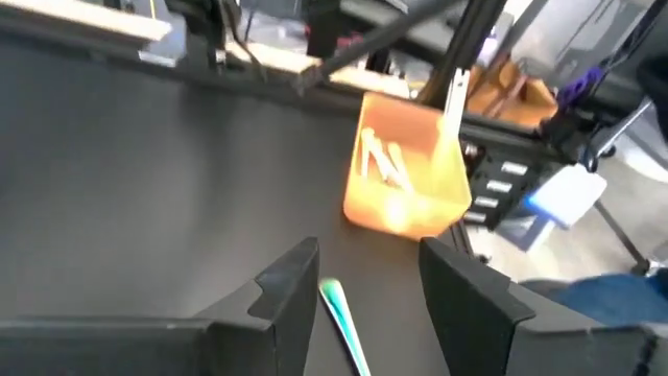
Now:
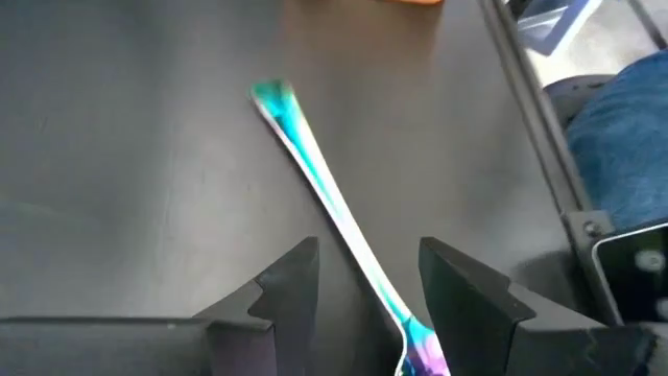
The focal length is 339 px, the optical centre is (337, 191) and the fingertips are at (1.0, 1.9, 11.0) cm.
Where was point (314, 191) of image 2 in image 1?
[349, 352]
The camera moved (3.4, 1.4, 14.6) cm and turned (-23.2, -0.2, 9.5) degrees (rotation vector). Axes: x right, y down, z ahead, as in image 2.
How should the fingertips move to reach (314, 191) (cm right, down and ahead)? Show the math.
In image 1: (349, 352)
Lens distortion: small
With the camera's turn undone = (349, 352) rotated by (23.2, 0.2, -9.5) degrees = (362, 201)
Disparity in x = 362 − 314 = 48 px
Pixels from centre = 362 − 337 = 25 px
Depth = (focal length × move right − pixels from centre × move ahead) / disparity = (339 × 3.4 − 25 × 14.6) / 48 = (1152.6 − 365) / 48 = 787.6 / 48 = 16.4 cm
Right of the camera = (x − centre x) × depth / focal length = (314 − 337) × 16.4 / 339 = -1.1 cm
Down from the camera = (y − centre y) × depth / focal length = (191 − 191) × 16.4 / 339 = 0.0 cm
From the fingertips = (right, down, depth) − fingertips = (-1.1, 0.0, 16.4) − (1.0, 1.9, 11.0) = (-2.1, -1.9, 5.4) cm
Is that point where the fingertips would close? no
